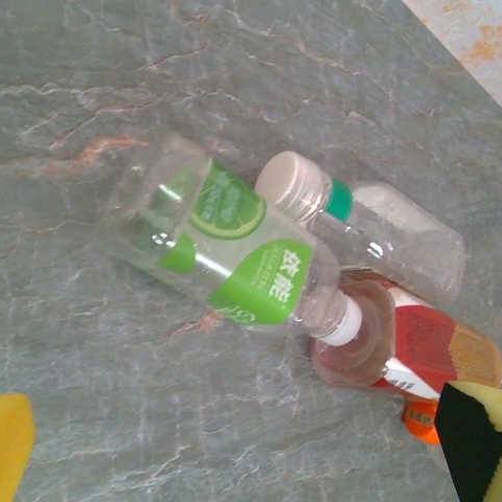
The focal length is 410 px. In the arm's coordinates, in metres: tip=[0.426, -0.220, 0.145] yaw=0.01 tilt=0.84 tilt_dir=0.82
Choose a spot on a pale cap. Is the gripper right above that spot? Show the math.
Pale cap: at (287, 183)
Spot straight below the gripper: (74, 351)
Offset right in the picture ≈ 0.100 m
Offset up in the picture ≈ 0.088 m
Picture right, in the arm's axes = (cos(yaw), sin(yaw)) = (cos(0.01), sin(0.01)) = (1.000, 0.010)
Picture up, in the arm's axes = (-sin(yaw), cos(yaw)) = (-0.010, 1.000)
Move = offset right × picture right + offset up × picture up = 0.100 × (1.000, 0.010) + 0.088 × (-0.010, 1.000) = (0.099, 0.089) m
Target = tip + move = (0.426, -0.220) + (0.099, 0.089) = (0.525, -0.131) m
Length of the move = √(0.099² + 0.089²) = 0.133 m
Lined up (within 0.02 m)? 0.133 ≥ 0.02, so no
